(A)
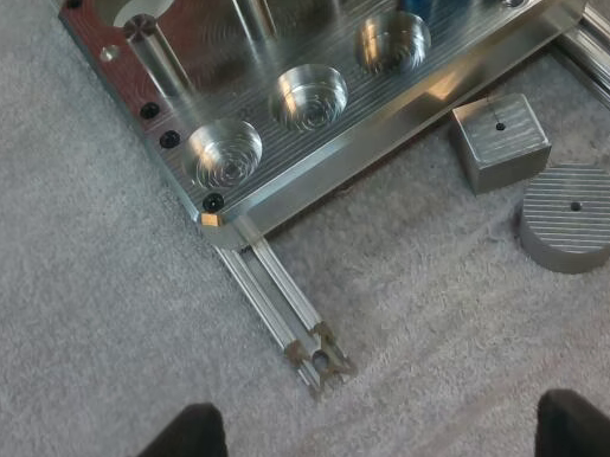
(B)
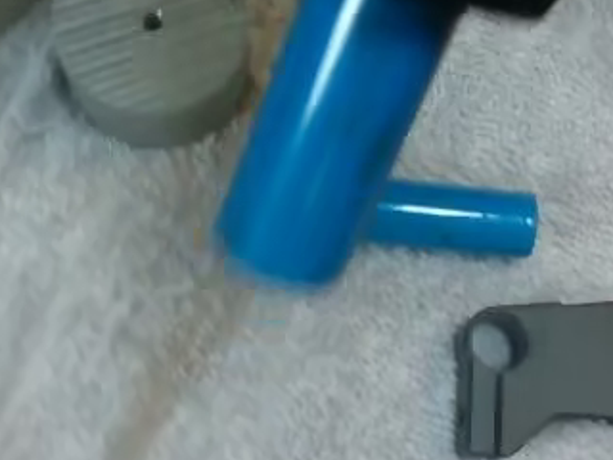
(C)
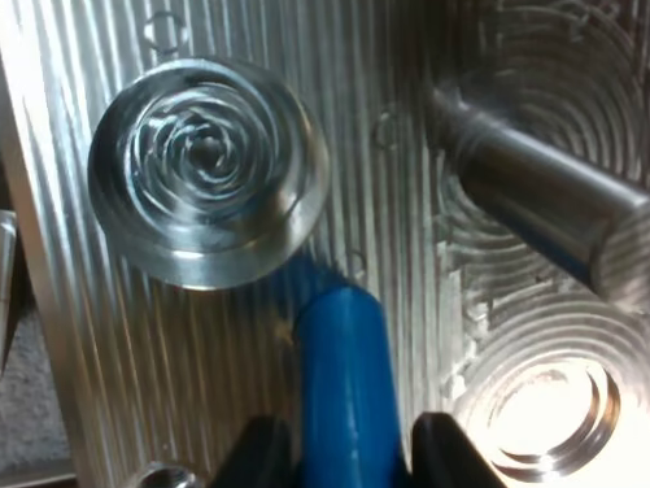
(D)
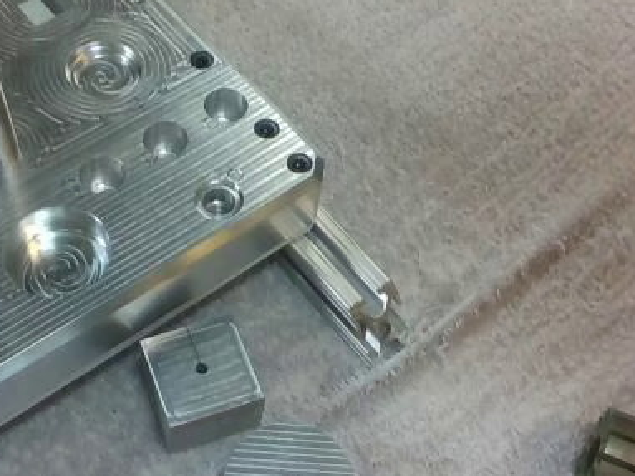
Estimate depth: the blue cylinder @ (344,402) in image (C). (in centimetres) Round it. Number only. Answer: 11
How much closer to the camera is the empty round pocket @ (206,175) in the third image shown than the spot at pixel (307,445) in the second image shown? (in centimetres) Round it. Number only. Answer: 16
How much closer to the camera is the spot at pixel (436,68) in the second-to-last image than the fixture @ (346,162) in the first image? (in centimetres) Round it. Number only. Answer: 23
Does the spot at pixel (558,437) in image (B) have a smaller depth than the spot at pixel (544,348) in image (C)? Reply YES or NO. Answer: NO.
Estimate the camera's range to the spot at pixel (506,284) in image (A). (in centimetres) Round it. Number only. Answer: 36
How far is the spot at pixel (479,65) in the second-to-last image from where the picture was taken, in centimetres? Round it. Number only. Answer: 14
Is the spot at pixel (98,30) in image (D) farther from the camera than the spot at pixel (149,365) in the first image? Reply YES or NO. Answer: YES.
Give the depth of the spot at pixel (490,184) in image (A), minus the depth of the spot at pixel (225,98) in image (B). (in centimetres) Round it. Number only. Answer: 7
